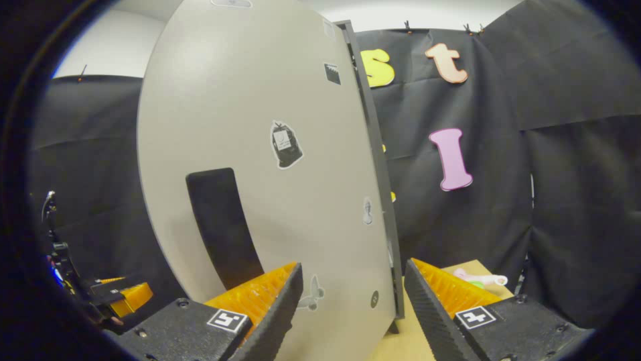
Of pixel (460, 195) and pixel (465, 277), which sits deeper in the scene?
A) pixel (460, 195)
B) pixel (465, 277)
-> A
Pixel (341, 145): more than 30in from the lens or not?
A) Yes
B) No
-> B
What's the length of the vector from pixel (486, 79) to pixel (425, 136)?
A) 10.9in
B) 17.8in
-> B
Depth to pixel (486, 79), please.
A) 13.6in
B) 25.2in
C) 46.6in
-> B
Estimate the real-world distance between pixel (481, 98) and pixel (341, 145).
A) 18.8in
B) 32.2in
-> B
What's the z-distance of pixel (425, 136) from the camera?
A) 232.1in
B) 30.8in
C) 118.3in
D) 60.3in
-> B
